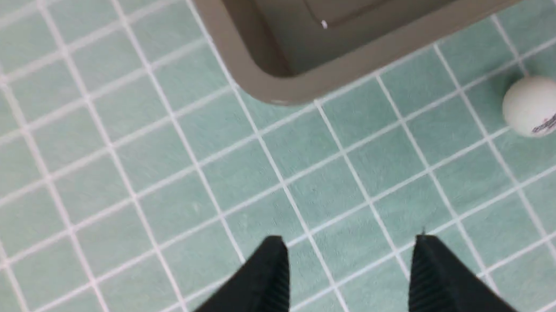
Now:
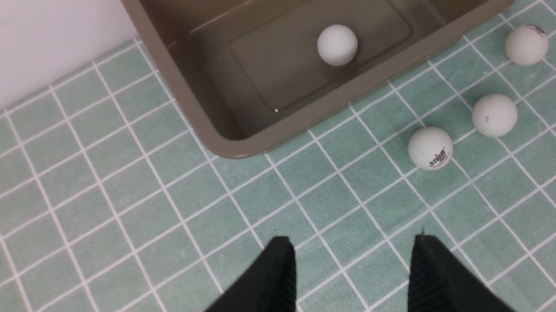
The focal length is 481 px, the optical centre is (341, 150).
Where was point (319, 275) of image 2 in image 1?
[366, 255]
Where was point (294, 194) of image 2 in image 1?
[342, 145]
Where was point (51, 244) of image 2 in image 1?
[27, 174]
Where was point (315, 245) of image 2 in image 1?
[363, 216]
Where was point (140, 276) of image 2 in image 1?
[141, 229]
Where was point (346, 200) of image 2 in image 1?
[409, 162]
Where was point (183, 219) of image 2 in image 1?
[197, 161]
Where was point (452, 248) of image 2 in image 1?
[538, 242]
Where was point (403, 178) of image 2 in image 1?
[487, 140]
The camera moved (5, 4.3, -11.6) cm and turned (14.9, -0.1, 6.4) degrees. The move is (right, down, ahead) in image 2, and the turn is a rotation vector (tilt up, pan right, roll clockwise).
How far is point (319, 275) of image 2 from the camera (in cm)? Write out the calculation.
Same point in image 1: (366, 255)
Lens distortion: small
With the camera's turn undone = (366, 255) rotated by (-14.9, 0.1, -6.4) degrees = (389, 393)
Disparity in y = 393 - 275 = 118 px
Pixels from centre = 393 - 150 = 243 px
Depth = (focal length · move down - pixels from centre · move ahead) / disparity = (481 · 4.3 - 243 · (-11.6)) / 118 = (2068.3 - (-2818.8)) / 118 = 4887.1 / 118 = 41.4 cm
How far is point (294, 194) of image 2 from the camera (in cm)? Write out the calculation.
Same point in image 1: (342, 145)
Lens distortion: small
With the camera's turn undone = (342, 145) rotated by (-14.9, 0.1, -6.4) degrees = (349, 272)
Disparity in y = 272 - 194 = 78 px
Pixels from centre = 272 - 150 = 122 px
Depth = (focal length · move down - pixels from centre · move ahead) / disparity = (481 · 4.3 - 122 · (-11.6)) / 78 = (2068.3 - (-1415.2)) / 78 = 3483.5 / 78 = 44.7 cm
